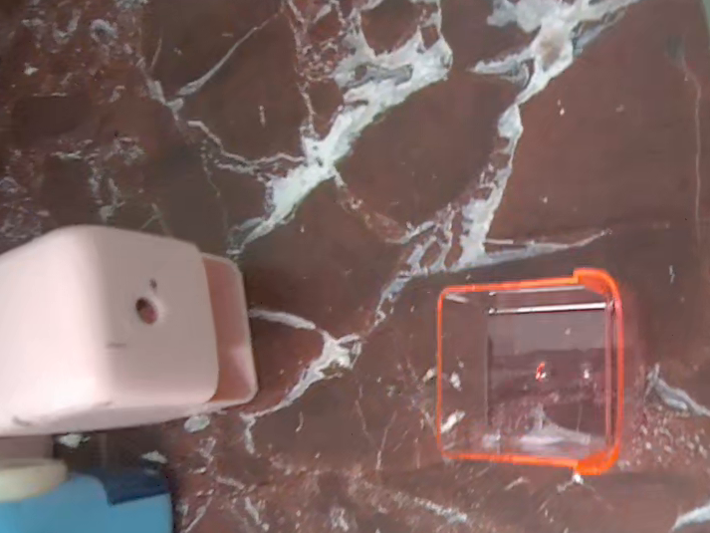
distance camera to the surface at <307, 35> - 11.8 in
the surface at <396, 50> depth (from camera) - 10.8 in
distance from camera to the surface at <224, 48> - 12.8 in
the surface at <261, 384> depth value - 11.5 in
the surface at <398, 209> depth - 10.4 in
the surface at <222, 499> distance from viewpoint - 11.7 in
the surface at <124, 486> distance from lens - 11.7 in
